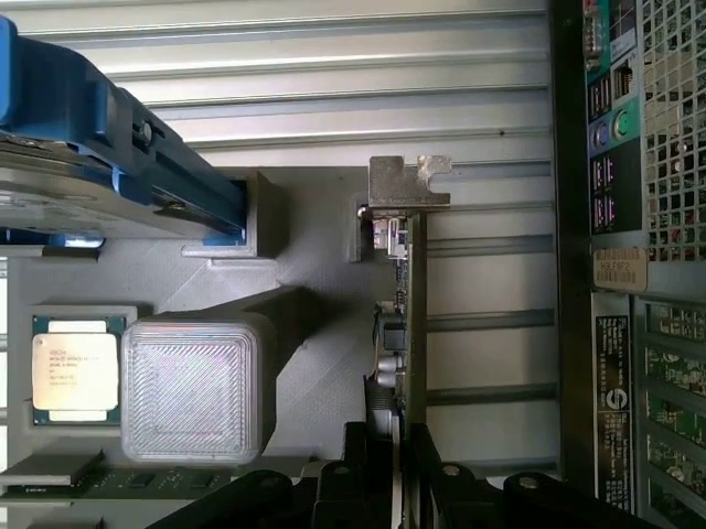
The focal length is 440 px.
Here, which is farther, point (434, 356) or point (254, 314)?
point (434, 356)

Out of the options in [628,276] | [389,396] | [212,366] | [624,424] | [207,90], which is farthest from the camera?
[207,90]

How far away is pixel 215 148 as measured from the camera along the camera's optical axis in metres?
0.227

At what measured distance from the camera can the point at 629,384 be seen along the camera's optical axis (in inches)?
8.05

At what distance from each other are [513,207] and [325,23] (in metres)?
0.137

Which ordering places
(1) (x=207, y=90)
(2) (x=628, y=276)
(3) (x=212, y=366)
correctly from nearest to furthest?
(3) (x=212, y=366) < (2) (x=628, y=276) < (1) (x=207, y=90)

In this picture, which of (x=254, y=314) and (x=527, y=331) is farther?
(x=527, y=331)

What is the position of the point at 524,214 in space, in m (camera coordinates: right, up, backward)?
(0.089, 0.029, -0.223)

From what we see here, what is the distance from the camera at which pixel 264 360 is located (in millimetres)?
83

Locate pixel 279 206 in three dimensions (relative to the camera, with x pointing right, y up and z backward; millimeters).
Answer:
(-36, 32, -219)

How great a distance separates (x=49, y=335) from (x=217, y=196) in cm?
12.8

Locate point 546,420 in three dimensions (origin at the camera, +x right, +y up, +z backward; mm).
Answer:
(101, -78, -224)

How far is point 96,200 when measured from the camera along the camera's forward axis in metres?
0.112

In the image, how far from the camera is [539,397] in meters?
0.224

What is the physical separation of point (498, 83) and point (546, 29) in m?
0.037

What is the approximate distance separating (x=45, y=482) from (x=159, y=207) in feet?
0.524

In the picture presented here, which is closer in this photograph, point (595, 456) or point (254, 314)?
point (254, 314)

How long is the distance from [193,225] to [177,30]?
0.133 meters

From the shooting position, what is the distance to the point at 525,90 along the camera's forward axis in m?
0.223

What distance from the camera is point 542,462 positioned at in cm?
22.4

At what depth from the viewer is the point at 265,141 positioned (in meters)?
0.226

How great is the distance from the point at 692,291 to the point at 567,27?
138 millimetres

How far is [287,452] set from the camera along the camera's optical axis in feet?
0.723
